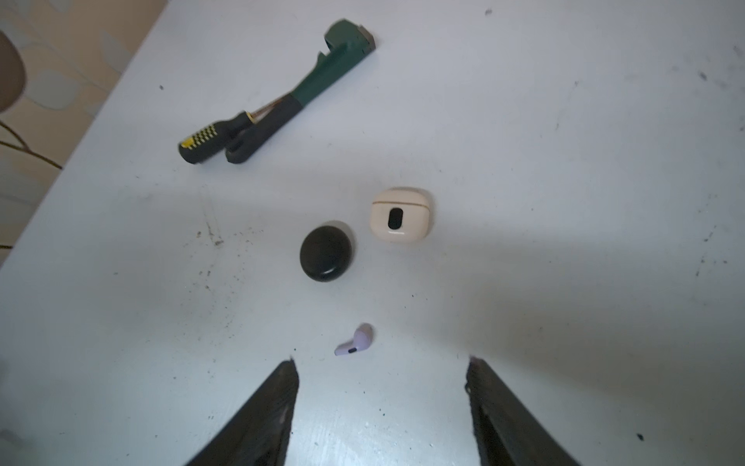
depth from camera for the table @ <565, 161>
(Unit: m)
0.234
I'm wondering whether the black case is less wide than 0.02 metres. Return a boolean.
false
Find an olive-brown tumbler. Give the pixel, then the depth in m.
not visible
